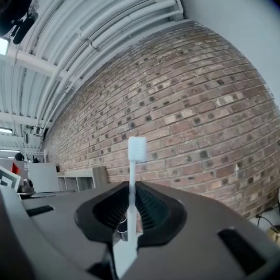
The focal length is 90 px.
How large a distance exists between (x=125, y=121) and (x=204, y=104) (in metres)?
0.514

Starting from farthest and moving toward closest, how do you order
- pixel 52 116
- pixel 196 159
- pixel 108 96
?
1. pixel 52 116
2. pixel 108 96
3. pixel 196 159

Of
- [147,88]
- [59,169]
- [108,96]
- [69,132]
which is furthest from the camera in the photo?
[59,169]

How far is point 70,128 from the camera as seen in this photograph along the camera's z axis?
103.0 cm

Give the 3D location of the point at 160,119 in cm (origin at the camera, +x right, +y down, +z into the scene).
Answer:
(12.7, -12.2, 51.4)

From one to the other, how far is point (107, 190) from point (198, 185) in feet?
1.665

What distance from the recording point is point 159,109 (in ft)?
1.718

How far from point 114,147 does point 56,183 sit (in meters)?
1.454

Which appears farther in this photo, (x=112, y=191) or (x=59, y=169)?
(x=59, y=169)

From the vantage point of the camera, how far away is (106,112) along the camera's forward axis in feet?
2.350

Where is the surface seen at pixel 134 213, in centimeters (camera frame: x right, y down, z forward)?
(-0.5, 10.3, 10.0)

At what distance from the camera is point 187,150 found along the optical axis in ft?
1.440

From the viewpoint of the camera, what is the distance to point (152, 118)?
1.763 ft

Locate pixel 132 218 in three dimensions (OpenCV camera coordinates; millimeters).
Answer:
(-8, 112, 99)

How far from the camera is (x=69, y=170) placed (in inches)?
37.62

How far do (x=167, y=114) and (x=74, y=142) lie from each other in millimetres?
1113

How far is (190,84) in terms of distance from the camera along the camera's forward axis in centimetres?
45.0

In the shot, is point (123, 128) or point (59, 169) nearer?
point (123, 128)

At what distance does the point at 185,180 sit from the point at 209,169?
0.137 m

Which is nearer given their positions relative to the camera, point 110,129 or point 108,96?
point 110,129

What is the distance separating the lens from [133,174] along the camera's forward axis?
0.104 metres

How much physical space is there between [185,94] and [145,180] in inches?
22.65

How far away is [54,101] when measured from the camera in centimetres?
101.7
